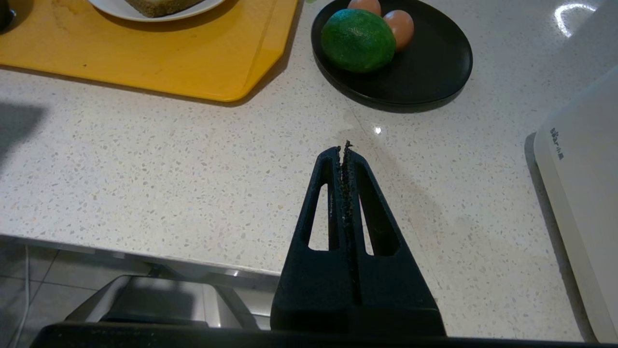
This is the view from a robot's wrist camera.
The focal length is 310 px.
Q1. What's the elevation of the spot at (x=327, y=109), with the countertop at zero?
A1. 0 cm

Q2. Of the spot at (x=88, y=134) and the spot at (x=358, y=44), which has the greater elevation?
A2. the spot at (x=358, y=44)

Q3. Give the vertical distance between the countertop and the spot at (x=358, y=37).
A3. 6 cm

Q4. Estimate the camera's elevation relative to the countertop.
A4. 26 cm

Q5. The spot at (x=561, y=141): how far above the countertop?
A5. 5 cm

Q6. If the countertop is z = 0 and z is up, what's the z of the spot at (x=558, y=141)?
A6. 5 cm

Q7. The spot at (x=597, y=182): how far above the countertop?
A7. 6 cm

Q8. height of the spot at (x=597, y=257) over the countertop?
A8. 4 cm

